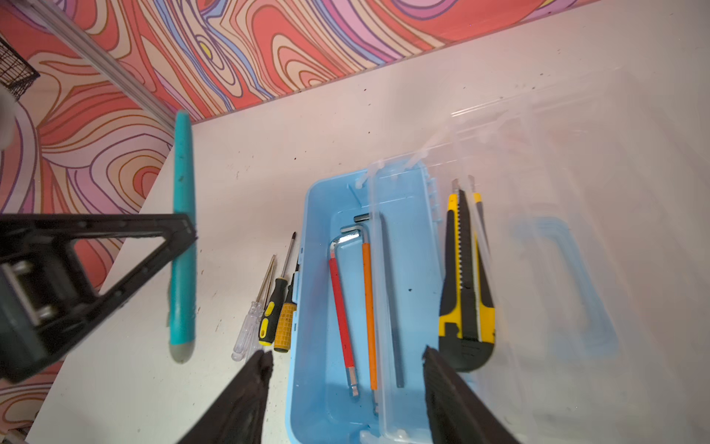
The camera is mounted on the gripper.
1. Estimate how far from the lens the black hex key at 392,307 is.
299 millimeters
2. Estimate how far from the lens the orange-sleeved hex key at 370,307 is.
302 millimeters
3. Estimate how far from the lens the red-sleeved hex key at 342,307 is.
315 millimeters
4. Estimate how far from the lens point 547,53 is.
372 millimeters
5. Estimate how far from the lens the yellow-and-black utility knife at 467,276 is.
201 millimeters
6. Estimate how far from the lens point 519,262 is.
269 millimeters
